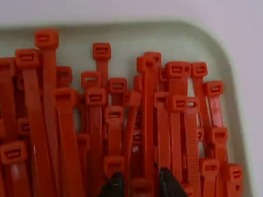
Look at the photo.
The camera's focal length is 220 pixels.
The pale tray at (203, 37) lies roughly 0.083 meters from the fingertips.
